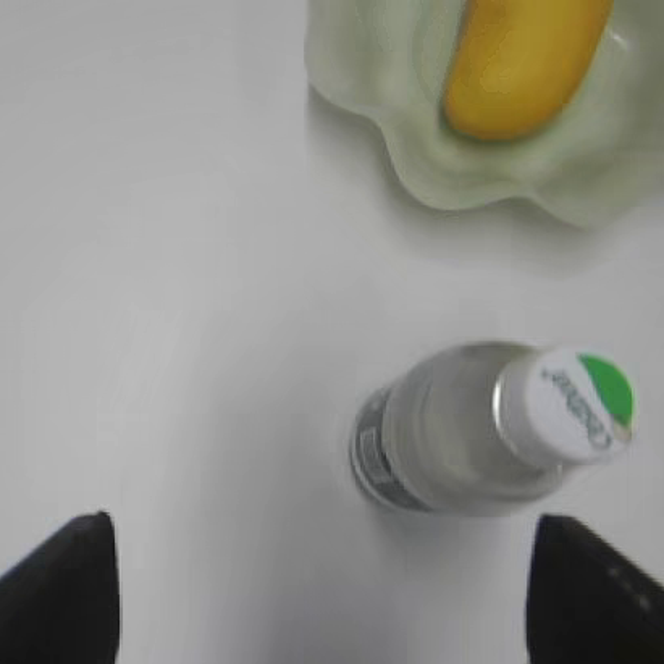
The fingertips would draw level with the bottle after a forward move of 0.105 m.
The lateral correction needed for the bottle is to the right.
